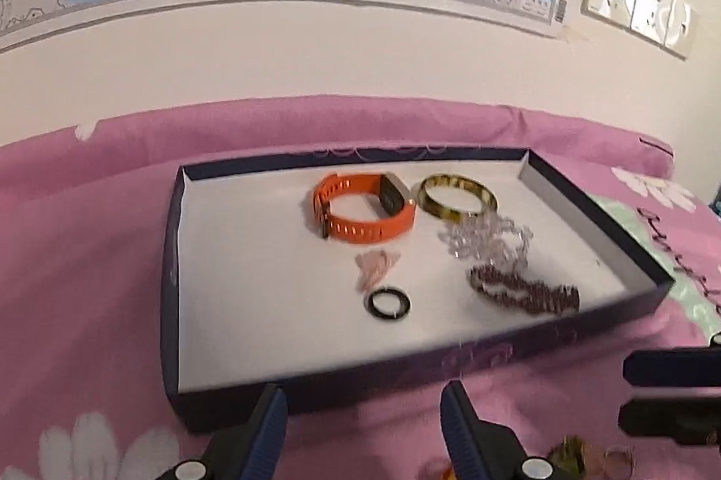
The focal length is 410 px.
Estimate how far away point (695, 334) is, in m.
0.22
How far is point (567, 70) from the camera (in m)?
0.39
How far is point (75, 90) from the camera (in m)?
0.27
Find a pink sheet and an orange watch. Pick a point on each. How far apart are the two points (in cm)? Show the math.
Pink sheet: at (47, 365), depth ≈ 15.8 cm
Orange watch: at (389, 190), depth ≈ 26.9 cm
Gap in the image plane ≈ 20.7 cm
Depth gap = 26.9 − 15.8 = 11.1 cm
Straight-line distance = √(gap in the image plane² + depth gap²) = √(20.7² + 11.1²) = 23.5 cm
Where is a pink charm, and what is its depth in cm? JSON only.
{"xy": [375, 264], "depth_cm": 23.3}
